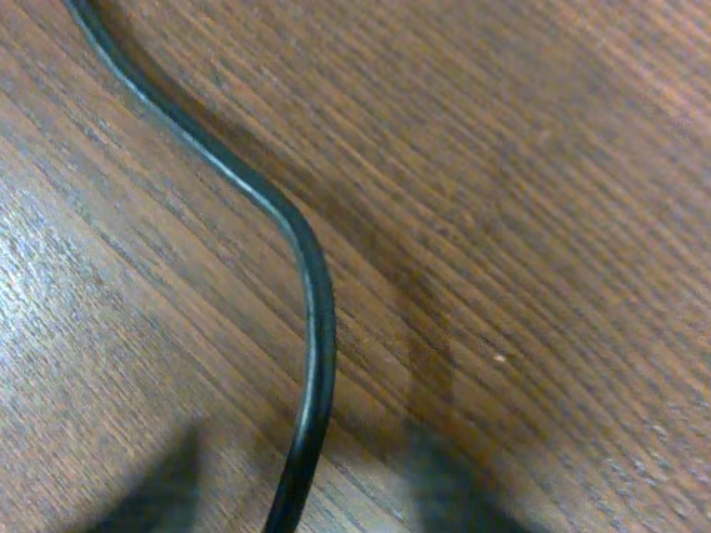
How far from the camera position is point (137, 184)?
10.6 centimetres

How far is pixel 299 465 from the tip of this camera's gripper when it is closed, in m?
0.008

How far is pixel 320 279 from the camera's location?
0.101 meters

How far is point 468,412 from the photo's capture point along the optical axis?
0.102 m

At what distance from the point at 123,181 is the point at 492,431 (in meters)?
0.098

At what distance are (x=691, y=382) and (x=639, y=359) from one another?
0.010m

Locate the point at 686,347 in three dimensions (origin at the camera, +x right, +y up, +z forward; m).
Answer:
(0.065, -0.016, 0.101)

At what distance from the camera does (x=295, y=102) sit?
0.106 meters

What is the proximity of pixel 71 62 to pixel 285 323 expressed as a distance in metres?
0.081

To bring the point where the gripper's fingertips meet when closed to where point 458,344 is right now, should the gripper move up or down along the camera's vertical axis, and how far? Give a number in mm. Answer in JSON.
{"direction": "up", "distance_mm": 18}

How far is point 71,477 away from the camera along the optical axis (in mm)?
104

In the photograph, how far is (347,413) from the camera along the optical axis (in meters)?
0.102

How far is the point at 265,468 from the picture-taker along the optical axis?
10.3cm

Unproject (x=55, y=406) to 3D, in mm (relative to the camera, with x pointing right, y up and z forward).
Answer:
(-70, -33, 105)

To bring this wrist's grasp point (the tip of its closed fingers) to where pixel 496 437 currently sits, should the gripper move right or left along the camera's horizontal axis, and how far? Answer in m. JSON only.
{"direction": "right", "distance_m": 0.038}

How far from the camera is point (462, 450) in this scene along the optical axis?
0.101 meters

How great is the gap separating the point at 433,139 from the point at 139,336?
0.256 feet

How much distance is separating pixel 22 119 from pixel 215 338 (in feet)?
0.234

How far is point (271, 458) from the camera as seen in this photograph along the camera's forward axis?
103 mm

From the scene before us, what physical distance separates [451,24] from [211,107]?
2.18 inches

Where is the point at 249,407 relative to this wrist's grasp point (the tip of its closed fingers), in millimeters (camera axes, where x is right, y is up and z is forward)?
(-14, 4, 9)

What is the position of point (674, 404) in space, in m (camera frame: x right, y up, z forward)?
(0.062, -0.027, 0.100)
